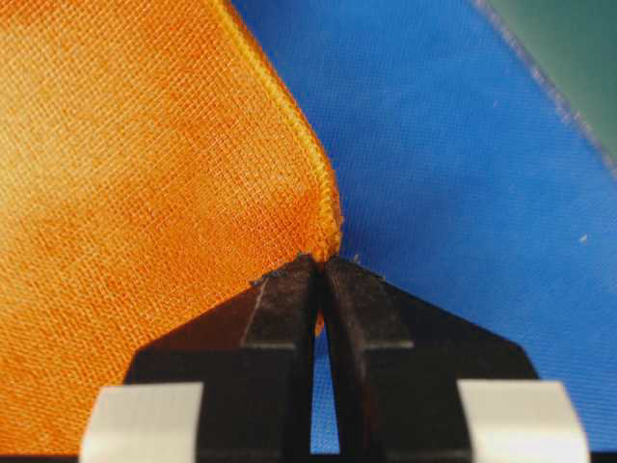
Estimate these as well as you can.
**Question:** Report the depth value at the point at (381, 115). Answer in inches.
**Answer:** 8.3 inches

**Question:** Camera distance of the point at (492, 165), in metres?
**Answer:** 0.208 metres

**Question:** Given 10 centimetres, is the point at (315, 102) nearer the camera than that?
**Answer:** nope

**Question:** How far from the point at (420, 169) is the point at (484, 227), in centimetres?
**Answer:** 2.8 centimetres

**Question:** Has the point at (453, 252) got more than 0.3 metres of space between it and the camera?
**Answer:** nope

